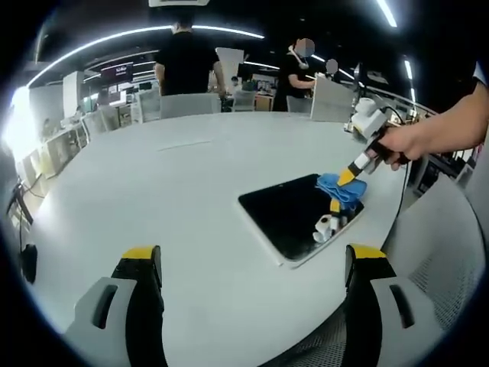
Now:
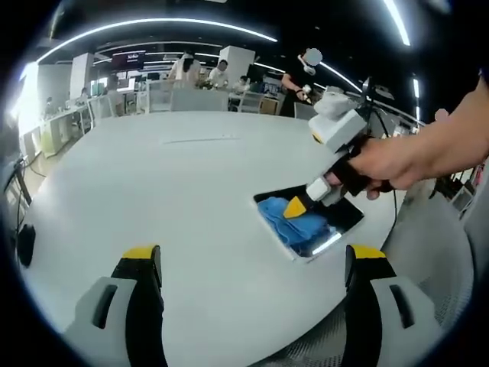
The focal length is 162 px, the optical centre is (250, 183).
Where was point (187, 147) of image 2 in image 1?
[178, 153]
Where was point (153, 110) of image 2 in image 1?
[147, 119]
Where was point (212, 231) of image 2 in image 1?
[198, 236]
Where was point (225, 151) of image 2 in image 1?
[216, 153]
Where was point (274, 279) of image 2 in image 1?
[264, 284]
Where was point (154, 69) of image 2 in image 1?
[145, 79]
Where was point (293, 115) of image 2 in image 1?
[286, 109]
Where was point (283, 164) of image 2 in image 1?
[276, 159]
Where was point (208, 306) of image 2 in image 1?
[194, 314]
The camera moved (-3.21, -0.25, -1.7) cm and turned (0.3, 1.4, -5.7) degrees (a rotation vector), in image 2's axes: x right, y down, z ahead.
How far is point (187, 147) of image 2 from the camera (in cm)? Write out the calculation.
In image 1: (178, 153)
Lens distortion: too large to triangulate
Depth by eye ≈ 51.7 cm
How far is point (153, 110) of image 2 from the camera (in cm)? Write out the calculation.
In image 1: (147, 119)
Lens distortion: too large to triangulate
Depth by eye ≈ 140.7 cm
